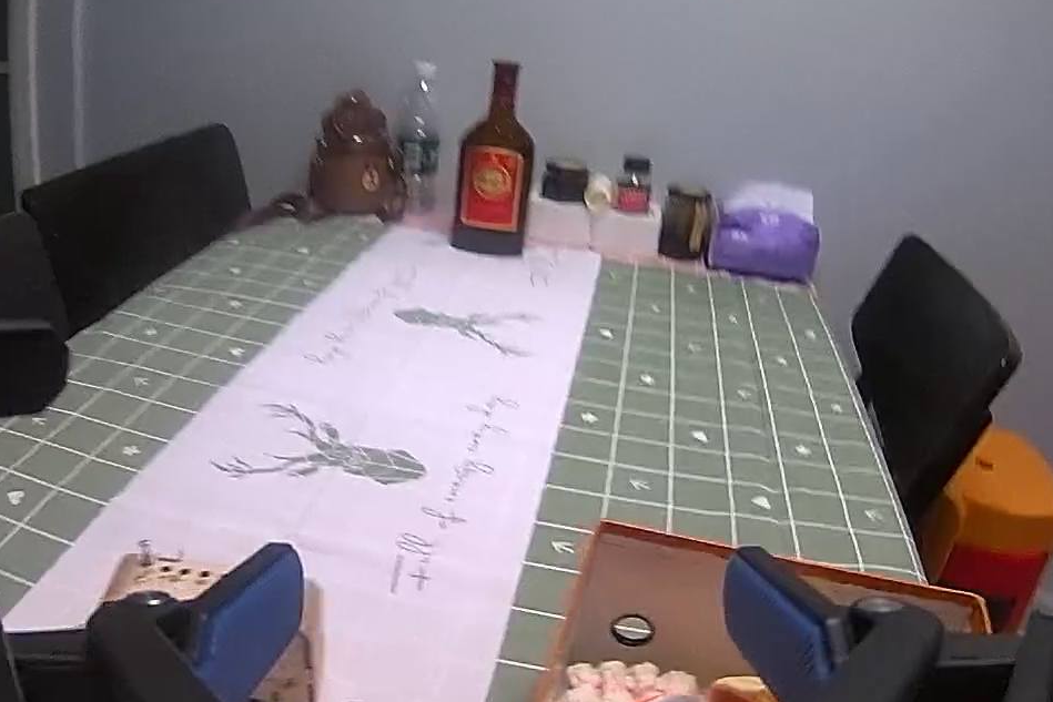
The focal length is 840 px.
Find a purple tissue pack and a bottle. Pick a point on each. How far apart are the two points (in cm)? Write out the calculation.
Purple tissue pack: at (753, 241), depth ~ 110.6 cm
Bottle: at (495, 171), depth ~ 104.7 cm
Difference in the image plane ~ 36.0 cm
Depth difference = 110.6 - 104.7 = 5.9 cm
Straight-line distance = sqrt(difference in the image plane**2 + depth difference**2) = sqrt(36.0**2 + 5.9**2) = 36.5 cm
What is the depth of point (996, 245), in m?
1.126
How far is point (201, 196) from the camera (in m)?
1.043
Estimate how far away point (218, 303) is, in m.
0.872
